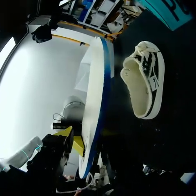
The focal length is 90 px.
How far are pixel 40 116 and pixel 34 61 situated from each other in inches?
45.29

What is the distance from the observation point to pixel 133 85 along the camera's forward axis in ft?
0.729

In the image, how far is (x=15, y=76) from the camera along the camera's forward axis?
1091 millimetres

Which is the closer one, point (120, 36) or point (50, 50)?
point (120, 36)

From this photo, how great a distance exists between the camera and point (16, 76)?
1.100m

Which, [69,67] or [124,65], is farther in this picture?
[69,67]

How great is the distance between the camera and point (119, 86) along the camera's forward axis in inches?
15.87

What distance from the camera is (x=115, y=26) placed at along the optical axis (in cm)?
168.9

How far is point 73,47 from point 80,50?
180mm

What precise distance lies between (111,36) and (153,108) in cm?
236.3

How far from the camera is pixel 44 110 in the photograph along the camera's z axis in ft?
4.306

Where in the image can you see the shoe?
(144, 82)

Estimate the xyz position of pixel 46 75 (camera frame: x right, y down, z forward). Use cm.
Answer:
(-96.9, -43.1, 140.1)

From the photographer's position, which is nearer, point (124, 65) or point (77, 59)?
point (124, 65)

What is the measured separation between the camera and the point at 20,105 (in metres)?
1.094

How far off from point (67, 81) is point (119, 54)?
1330mm

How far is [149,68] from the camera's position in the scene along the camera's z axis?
0.173 metres

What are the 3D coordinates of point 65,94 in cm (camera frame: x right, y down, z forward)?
(-61.2, -7.2, 153.0)
